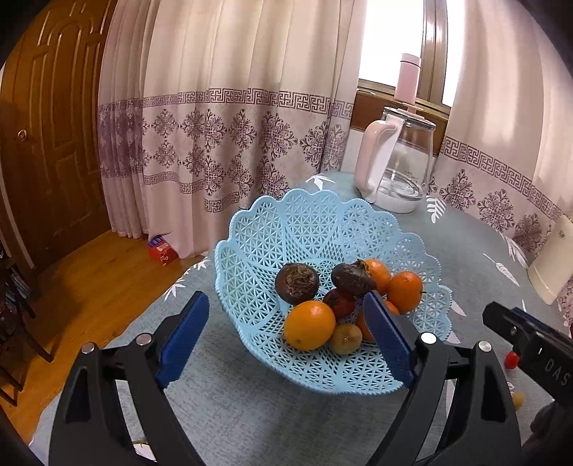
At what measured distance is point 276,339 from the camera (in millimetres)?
155

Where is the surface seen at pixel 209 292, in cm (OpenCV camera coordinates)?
(-7.0, 5.4, 19.5)

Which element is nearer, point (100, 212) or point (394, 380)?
point (394, 380)

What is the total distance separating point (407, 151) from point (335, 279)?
0.324m

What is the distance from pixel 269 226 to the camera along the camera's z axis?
231mm

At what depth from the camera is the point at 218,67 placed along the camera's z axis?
52.2 cm

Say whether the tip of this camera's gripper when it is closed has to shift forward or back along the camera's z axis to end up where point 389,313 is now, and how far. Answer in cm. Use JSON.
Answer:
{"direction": "back", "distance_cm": 4.4}

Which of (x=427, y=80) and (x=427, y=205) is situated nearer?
(x=427, y=205)

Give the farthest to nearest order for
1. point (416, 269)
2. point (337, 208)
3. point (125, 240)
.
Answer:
1. point (125, 240)
2. point (337, 208)
3. point (416, 269)

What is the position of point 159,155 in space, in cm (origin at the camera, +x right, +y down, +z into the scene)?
(-62.2, -39.7, 92.6)

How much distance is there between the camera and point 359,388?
10.6 cm

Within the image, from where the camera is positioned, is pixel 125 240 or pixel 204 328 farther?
pixel 125 240

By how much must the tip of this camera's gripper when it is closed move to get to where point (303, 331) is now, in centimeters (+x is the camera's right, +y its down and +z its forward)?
(1.4, 3.3, 1.4)

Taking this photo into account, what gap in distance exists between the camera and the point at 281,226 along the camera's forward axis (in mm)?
239

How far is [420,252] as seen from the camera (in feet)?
0.691

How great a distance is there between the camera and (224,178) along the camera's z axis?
29.59 inches

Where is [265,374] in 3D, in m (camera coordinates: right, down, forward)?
(-0.014, 0.103, 0.140)

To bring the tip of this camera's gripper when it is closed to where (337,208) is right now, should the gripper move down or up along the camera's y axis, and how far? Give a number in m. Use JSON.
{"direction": "up", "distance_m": 0.066}

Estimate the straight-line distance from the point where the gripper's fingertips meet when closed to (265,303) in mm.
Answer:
62

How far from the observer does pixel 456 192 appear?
472 mm

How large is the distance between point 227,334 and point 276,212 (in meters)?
0.132

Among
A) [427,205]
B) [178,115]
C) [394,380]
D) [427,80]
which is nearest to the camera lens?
[394,380]

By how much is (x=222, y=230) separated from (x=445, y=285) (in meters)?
0.793

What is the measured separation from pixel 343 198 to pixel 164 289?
1026 millimetres

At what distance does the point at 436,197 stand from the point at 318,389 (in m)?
0.577

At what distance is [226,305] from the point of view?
130mm

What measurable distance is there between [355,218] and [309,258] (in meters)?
0.074
